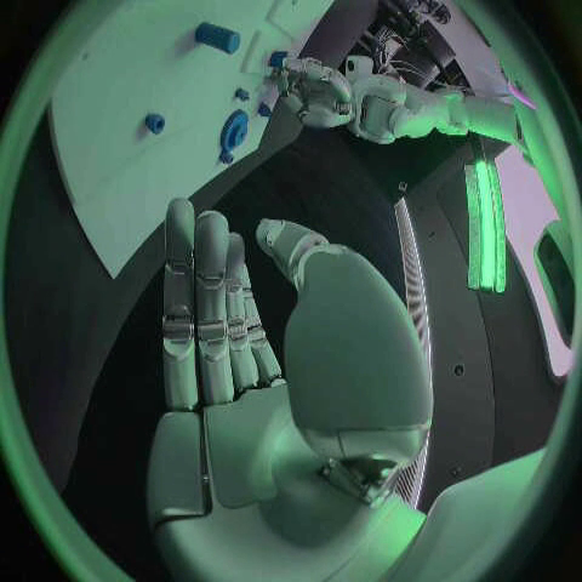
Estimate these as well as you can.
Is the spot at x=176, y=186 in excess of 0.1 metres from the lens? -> yes
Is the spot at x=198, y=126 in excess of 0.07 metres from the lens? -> yes
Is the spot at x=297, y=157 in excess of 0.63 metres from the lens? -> yes
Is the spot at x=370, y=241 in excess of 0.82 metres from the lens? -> yes
